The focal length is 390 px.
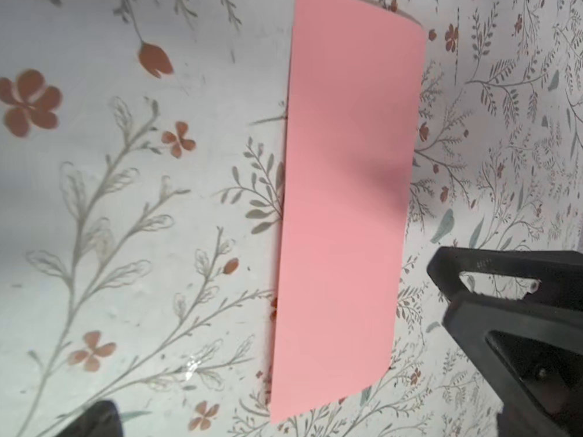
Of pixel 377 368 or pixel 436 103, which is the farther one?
pixel 377 368

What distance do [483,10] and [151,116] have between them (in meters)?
0.247

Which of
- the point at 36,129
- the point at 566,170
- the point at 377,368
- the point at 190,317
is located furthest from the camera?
the point at 566,170

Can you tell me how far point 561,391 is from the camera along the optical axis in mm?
168

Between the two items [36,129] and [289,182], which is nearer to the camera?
[36,129]

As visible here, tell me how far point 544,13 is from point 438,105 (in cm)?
18.8

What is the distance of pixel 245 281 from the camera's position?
0.179m

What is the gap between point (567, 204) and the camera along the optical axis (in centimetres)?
50.9

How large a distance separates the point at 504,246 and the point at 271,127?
0.318 m

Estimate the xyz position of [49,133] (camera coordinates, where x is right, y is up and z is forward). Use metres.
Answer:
(-0.071, 0.024, 0.120)

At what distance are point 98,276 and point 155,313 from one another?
26 millimetres

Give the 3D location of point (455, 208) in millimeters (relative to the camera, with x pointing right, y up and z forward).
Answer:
(128, 8, 297)

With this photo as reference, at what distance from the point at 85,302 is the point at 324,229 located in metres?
0.111

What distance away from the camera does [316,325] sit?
218 mm

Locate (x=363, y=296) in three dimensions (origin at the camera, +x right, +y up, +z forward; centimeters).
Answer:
(4.5, -4.4, 24.1)

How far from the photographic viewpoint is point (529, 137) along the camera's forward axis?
1.210ft

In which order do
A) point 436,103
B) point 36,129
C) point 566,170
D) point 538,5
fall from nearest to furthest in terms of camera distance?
point 36,129
point 436,103
point 538,5
point 566,170

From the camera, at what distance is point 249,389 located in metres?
0.196

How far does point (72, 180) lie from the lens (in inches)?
4.98

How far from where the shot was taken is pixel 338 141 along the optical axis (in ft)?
0.648

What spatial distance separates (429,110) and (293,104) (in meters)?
0.115

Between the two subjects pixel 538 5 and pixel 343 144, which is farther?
pixel 538 5

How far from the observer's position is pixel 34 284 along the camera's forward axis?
127 millimetres
